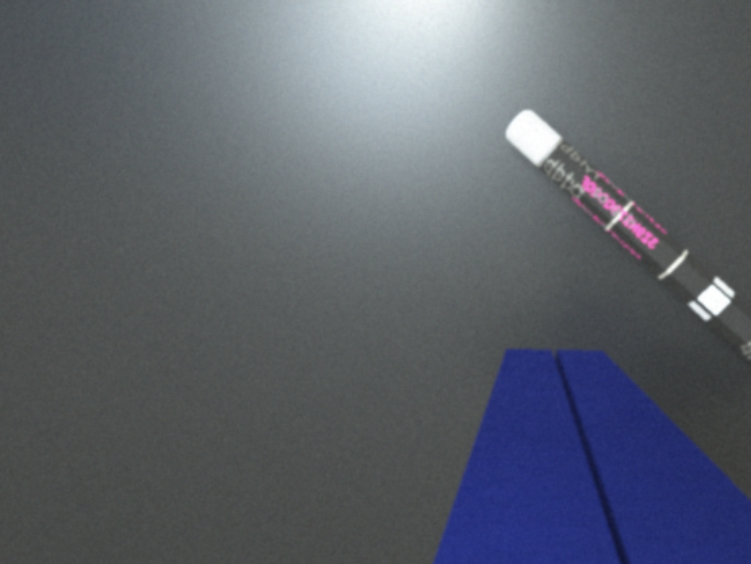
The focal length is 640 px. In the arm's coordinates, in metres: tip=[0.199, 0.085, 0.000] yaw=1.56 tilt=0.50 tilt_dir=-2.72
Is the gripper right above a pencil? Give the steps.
Pencil: at (699, 287)
Going straight down, the gripper lands at: (566, 323)
Error right in the image ≈ 0.031 m
Error up in the image ≈ 0.011 m
Image right, in the arm's axes = (cos(yaw), sin(yaw)) = (cos(1.56), sin(1.56)) = (0.011, 1.000)
Image up, in the arm's axes = (-sin(yaw), cos(yaw)) = (-1.000, 0.011)
Move = error right × image right + error up × image up = 0.031 × (0.011, 1.000) + 0.011 × (-1.000, 0.011) = (-0.011, 0.031) m
Target = tip + move = (0.199, 0.085) + (-0.011, 0.031) = (0.188, 0.116) m
Distance to move = √((-0.011)² + 0.031²) = 0.033 m
Lined up (within 0.02 m)? 0.033 ≥ 0.02, so no
